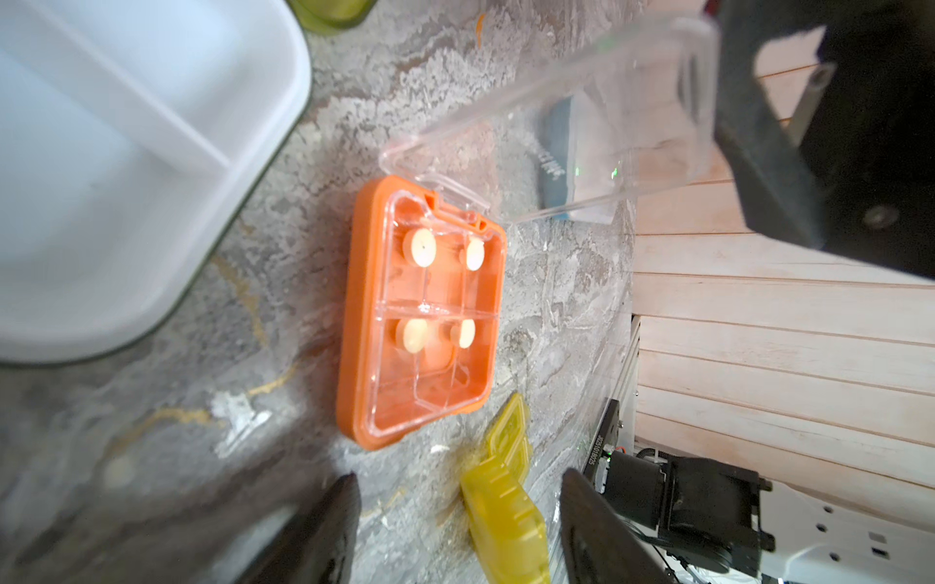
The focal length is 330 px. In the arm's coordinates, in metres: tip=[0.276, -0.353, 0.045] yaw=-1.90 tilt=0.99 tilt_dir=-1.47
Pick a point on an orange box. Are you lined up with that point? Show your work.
Orange box: at (420, 312)
Spot straight below the gripper: (390, 450)
Error right in the image ≈ -0.002 m
Error up in the image ≈ 0.047 m
Image right, in the arm's axes = (cos(yaw), sin(yaw)) = (cos(-1.90), sin(-1.90)) = (-0.323, -0.946)
Image up, in the arm's axes = (-sin(yaw), cos(yaw)) = (0.946, -0.323)
Move = error right × image right + error up × image up = -0.002 × (-0.323, -0.946) + 0.047 × (0.946, -0.323) = (0.045, -0.013) m
New position = tip + move = (0.276, -0.353) + (0.045, -0.013) = (0.321, -0.366) m
Distance to move = √(0.045² + (-0.013)²) = 0.047 m
Lined up (within 0.02 m)? 0.047 ≥ 0.02, so no
